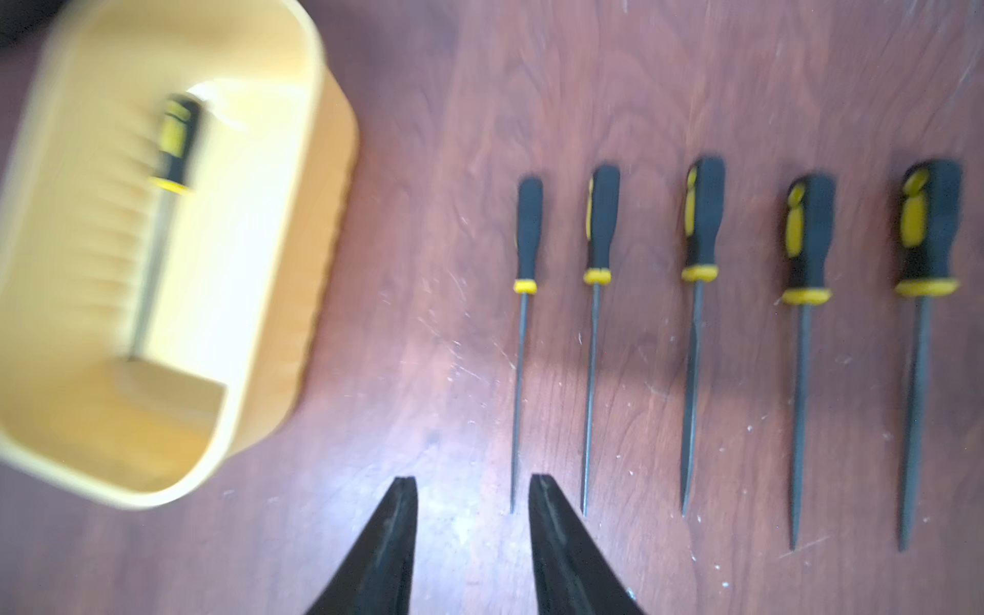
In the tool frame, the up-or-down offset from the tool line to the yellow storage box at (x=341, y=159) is 2.6 in up.
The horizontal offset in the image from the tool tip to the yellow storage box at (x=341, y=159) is 3.3 in to the left.
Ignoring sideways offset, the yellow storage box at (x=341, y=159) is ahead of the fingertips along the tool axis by 6.2 in.
